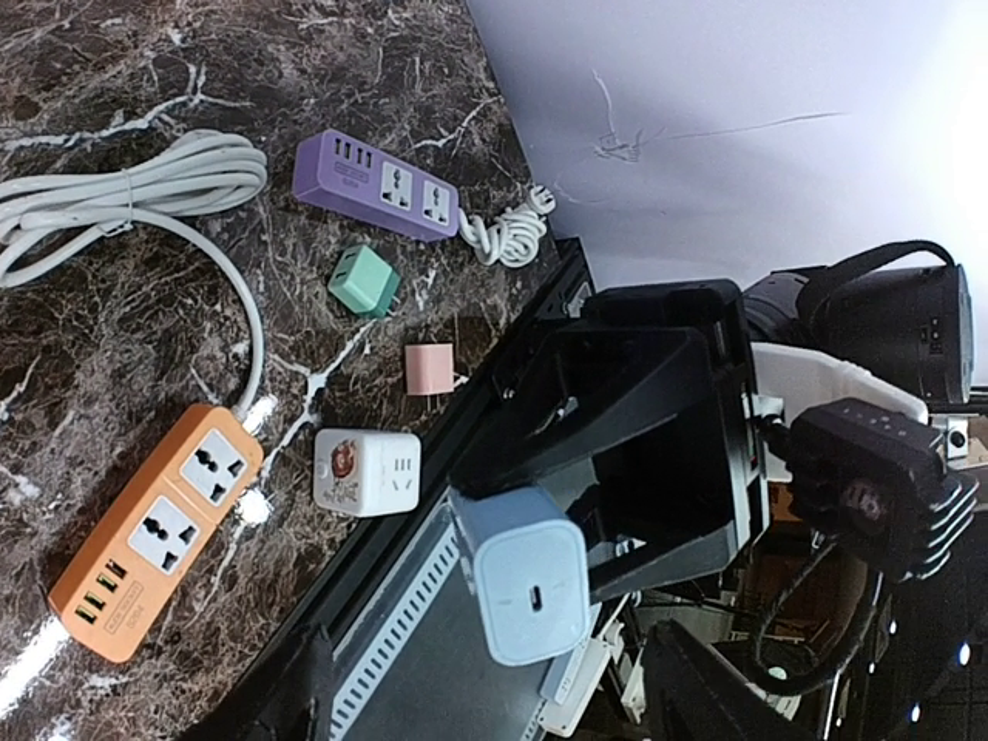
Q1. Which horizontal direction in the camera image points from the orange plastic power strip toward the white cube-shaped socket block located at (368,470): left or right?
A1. Right.

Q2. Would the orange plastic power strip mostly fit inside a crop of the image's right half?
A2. No.

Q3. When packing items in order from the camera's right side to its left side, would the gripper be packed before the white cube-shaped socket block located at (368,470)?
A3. Yes.

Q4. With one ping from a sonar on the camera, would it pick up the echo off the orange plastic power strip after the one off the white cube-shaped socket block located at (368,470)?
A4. No.

